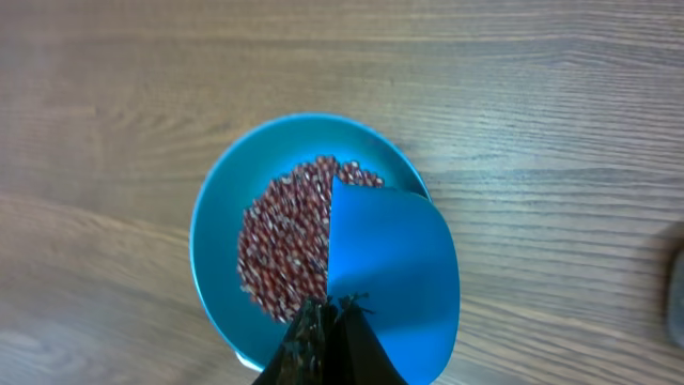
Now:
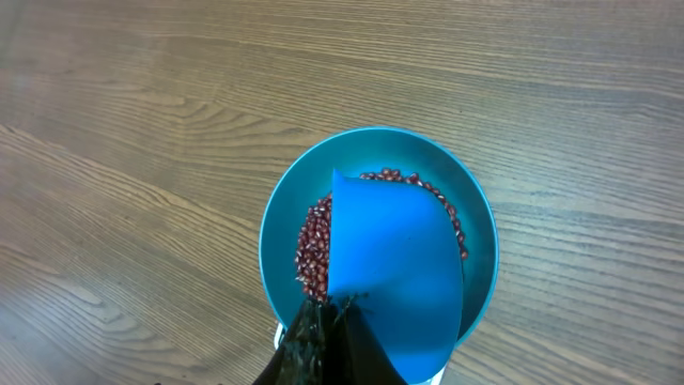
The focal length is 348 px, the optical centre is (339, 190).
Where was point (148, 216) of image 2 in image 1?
[79, 244]
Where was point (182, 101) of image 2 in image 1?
[93, 111]
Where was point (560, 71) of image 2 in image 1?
[485, 26]
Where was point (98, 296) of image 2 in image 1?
[39, 340]
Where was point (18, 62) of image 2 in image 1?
out of view
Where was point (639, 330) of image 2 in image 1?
[588, 278]
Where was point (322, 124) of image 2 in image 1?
[250, 116]
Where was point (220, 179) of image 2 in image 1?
[151, 191]
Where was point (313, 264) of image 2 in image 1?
[258, 272]
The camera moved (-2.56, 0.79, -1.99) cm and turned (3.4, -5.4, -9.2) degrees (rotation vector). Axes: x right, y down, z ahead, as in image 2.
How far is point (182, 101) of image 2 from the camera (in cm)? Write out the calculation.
Match in image 1: (93, 111)
Lens distortion: small
Without the rotation = (93, 111) rotated by (-3.4, 5.4, 9.2) degrees = (155, 103)
Shift in x = 155 − 182 = -27 px
Pixels from centre = 155 − 339 = -184 px
Depth = (focal length × move right − pixels from centre × move ahead) ÷ shift = (348 × (-2.56) − (-184) × (-1.99)) ÷ (-27) = (-890.88 − 366.16) ÷ (-27) = -1257.04 ÷ (-27) = 46.6 cm
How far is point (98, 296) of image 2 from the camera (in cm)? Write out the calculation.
Match in image 1: (39, 340)
Lens distortion: small
Without the rotation = (39, 340) rotated by (-3.4, 5.4, 9.2) degrees = (66, 307)
Shift in x = 66 − 98 = -32 px
Pixels from centre = 66 − 339 = -273 px
Depth = (focal length × move right − pixels from centre × move ahead) ÷ shift = (348 × (-2.56) − (-273) × (-1.99)) ÷ (-32) = (-890.88 − 543.27) ÷ (-32) = -1434.15 ÷ (-32) = 44.8 cm
